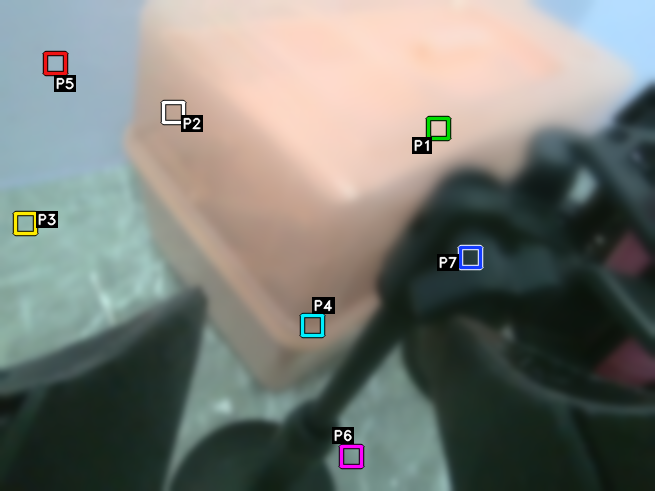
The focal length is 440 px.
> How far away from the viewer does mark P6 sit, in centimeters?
~33 centimetres
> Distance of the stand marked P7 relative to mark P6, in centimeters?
~27 centimetres
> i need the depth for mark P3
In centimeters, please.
~38 centimetres
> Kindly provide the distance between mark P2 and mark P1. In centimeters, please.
~15 centimetres
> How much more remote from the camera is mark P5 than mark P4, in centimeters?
~11 centimetres
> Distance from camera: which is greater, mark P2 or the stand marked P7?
mark P2
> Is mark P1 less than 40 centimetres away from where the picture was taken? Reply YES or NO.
YES
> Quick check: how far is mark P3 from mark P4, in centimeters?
~29 centimetres
